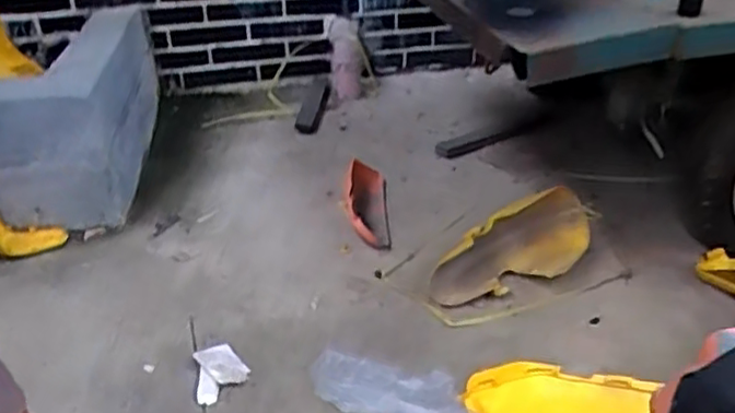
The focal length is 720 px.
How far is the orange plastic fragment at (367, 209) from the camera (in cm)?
158.5
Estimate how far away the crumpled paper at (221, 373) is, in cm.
118.7
